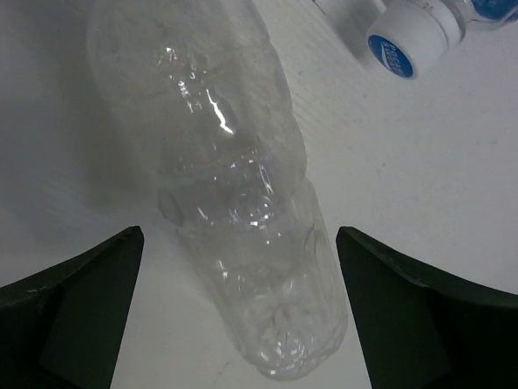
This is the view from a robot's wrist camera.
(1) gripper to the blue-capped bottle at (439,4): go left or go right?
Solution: Right.
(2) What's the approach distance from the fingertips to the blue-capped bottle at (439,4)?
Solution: About 6.0 centimetres.
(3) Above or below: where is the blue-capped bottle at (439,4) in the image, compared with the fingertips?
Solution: Above.
